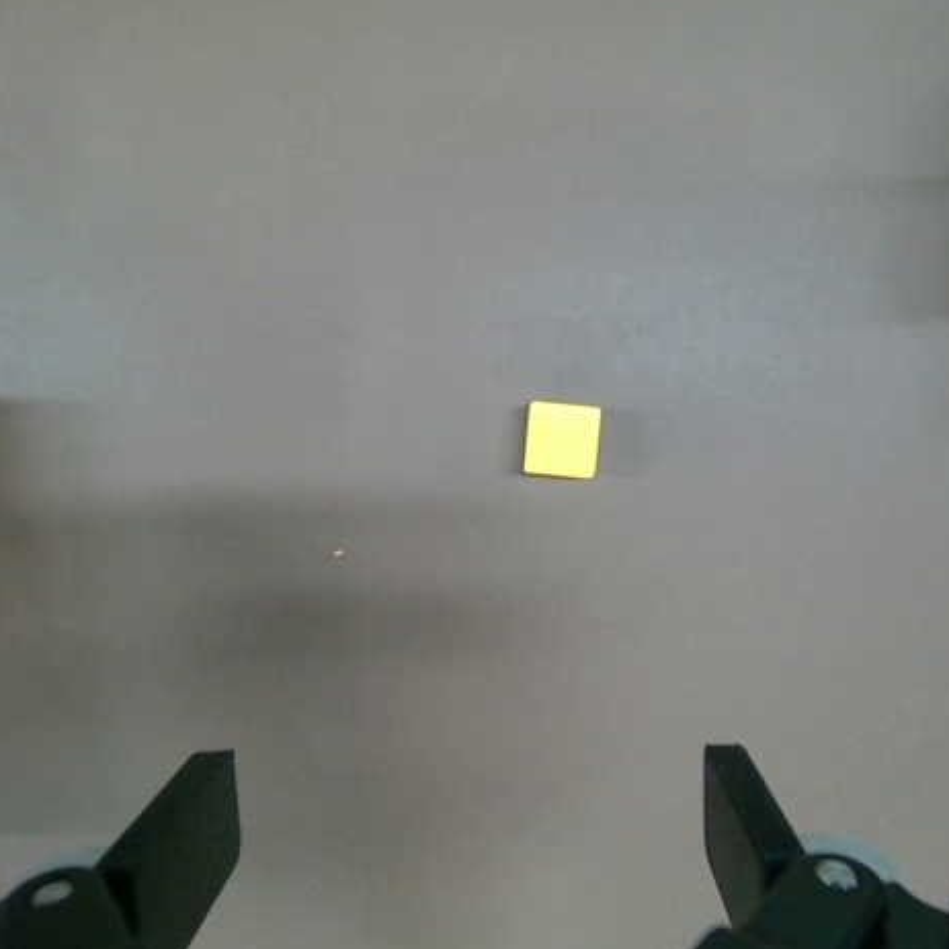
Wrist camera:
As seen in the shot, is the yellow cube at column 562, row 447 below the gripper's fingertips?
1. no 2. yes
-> 1
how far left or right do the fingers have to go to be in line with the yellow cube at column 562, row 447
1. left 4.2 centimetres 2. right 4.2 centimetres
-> 2
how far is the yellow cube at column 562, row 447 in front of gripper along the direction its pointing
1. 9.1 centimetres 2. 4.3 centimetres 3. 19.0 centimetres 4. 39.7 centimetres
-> 4
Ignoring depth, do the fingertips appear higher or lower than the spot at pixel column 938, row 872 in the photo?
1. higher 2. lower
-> 1
